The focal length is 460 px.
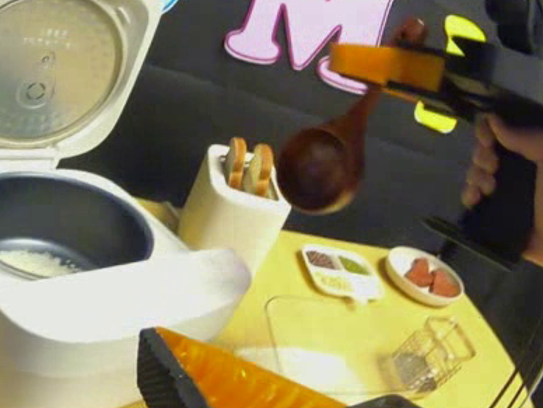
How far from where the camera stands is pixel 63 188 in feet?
1.522

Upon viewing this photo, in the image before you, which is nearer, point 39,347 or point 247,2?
point 39,347

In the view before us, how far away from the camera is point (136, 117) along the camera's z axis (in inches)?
30.81

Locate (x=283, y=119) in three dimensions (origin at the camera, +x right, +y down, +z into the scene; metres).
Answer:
(0.028, -0.183, 0.890)

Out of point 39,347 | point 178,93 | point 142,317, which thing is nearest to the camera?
point 39,347

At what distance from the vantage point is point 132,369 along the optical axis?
293 mm

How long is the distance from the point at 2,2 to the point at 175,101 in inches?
19.64

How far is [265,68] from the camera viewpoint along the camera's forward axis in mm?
835

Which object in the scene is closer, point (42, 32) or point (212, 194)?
point (42, 32)

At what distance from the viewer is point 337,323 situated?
2.307 ft

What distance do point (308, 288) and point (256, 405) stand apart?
66.4 cm

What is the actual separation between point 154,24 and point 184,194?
495 millimetres

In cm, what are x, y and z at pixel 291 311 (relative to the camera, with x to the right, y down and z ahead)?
(4.5, 18.4, 68.6)

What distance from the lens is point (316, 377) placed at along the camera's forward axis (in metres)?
0.562

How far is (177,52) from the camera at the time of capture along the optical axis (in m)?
0.763

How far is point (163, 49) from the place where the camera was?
751mm

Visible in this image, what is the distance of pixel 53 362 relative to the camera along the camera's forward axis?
0.244m

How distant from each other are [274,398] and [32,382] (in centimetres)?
21.6

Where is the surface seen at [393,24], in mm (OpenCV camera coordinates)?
(301, -387, 872)

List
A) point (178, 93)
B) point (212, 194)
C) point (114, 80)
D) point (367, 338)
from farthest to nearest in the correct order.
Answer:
point (178, 93) > point (367, 338) > point (212, 194) > point (114, 80)

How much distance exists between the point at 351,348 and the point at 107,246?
414mm

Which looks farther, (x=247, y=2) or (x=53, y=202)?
(x=247, y=2)

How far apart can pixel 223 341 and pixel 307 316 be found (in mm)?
176
